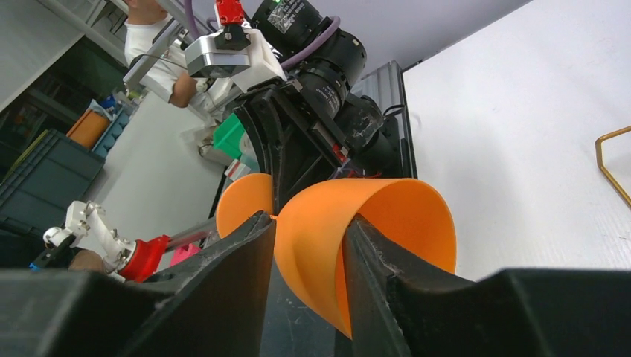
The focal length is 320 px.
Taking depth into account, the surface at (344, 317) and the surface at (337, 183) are 6.7 centimetres apart.
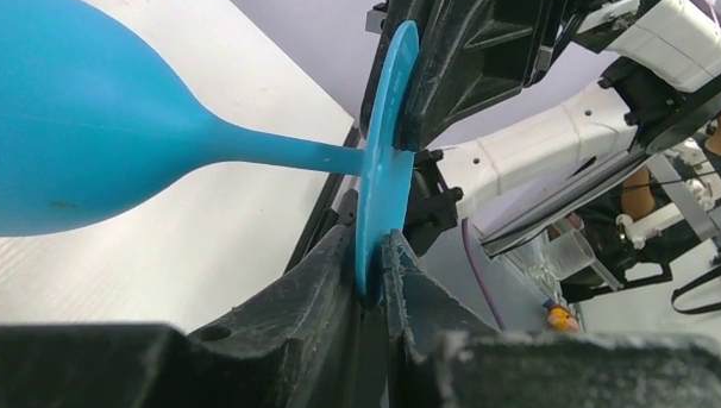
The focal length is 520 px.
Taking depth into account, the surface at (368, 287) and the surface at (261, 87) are 57.4 centimetres apart.
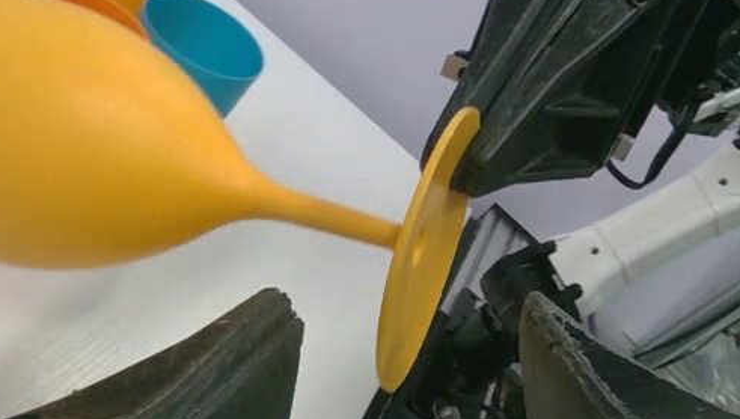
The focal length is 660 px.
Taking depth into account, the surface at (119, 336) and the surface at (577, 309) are 35.3 centimetres apart.
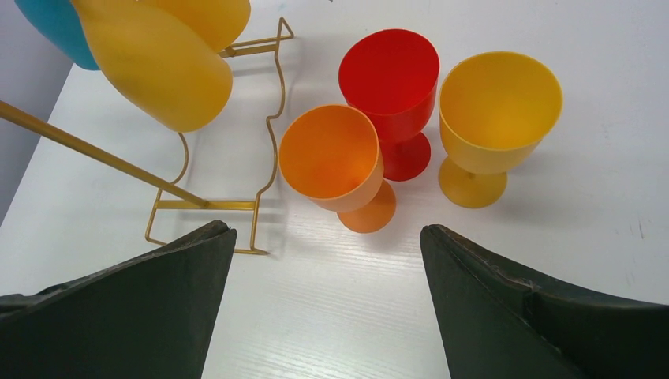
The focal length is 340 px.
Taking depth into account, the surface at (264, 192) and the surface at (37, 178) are 45.9 centimetres apart.
